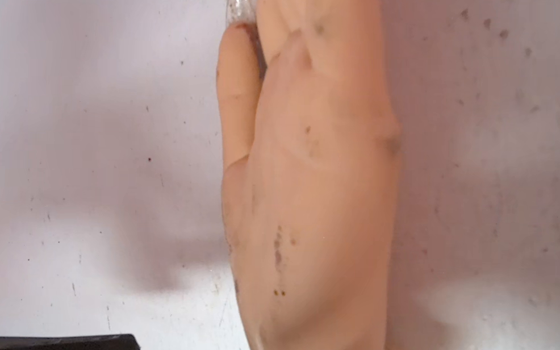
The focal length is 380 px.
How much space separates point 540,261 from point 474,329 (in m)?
0.027

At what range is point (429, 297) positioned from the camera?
0.413 feet

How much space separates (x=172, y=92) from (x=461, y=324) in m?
0.156

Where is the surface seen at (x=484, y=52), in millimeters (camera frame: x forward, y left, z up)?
(113, -54, 29)

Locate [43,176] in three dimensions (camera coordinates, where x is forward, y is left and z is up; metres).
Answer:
(0.309, 0.200, -0.002)

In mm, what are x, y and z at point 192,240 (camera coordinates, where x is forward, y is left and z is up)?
(194, 46, -33)

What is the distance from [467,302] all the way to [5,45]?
39.4 cm

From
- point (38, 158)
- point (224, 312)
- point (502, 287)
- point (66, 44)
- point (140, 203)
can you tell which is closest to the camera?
point (502, 287)

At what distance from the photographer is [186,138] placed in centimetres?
18.9

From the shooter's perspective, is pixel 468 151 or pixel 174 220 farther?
pixel 174 220

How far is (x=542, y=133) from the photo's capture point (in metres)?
0.106

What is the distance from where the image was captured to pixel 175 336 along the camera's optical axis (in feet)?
0.693

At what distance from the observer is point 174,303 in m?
0.209

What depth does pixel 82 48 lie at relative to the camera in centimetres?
24.8

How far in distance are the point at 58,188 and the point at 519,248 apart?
0.304 metres

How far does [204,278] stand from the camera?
19.2 cm

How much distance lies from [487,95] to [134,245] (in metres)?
0.197

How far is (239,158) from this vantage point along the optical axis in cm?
13.6

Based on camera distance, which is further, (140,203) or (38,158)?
(38,158)

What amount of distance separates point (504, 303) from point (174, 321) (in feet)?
0.548

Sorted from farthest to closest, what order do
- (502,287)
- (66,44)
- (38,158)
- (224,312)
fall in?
1. (38,158)
2. (66,44)
3. (224,312)
4. (502,287)

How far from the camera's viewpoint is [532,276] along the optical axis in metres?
0.109

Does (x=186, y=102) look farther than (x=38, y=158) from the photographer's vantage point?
No
